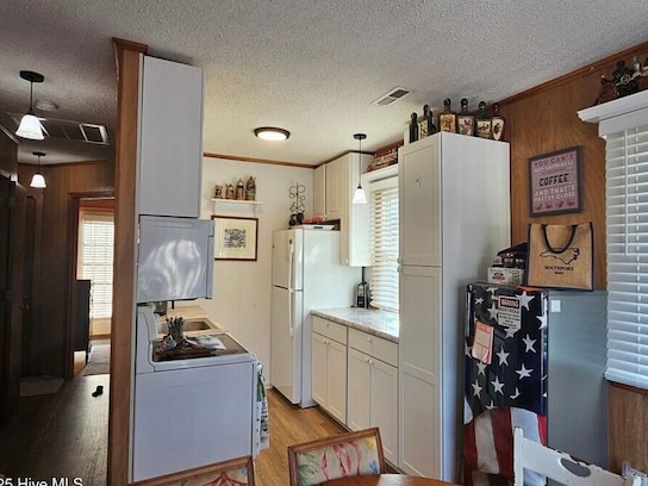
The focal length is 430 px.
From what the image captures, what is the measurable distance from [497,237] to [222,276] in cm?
280

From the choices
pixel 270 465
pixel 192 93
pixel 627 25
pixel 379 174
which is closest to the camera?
pixel 627 25

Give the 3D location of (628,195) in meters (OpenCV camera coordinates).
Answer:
(1.45, -0.22, 1.99)

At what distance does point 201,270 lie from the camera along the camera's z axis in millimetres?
2226

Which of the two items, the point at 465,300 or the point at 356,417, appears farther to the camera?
the point at 356,417

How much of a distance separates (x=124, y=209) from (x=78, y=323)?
4326 mm

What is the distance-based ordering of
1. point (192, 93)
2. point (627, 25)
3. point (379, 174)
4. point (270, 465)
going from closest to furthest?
1. point (627, 25)
2. point (192, 93)
3. point (270, 465)
4. point (379, 174)

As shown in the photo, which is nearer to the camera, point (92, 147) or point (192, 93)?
point (192, 93)

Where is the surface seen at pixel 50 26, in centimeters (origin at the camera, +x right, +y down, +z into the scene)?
(-119, -94, 194)

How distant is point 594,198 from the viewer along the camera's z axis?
7.08 ft

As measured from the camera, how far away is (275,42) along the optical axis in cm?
201

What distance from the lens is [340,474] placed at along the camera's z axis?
148 cm

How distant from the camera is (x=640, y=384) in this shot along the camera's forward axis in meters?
1.92

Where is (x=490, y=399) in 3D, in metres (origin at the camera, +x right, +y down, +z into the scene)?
(0.82, 0.77, 2.10)

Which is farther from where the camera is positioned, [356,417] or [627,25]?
[356,417]

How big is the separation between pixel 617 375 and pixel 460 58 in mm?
1731

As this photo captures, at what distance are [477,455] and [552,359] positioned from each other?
648mm

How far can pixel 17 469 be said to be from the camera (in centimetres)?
299

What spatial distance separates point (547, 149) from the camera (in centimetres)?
239

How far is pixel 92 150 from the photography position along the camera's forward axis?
14.5ft

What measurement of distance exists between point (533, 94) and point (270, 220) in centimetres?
289

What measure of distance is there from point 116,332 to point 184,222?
23.4 inches

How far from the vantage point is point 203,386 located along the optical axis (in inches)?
84.9
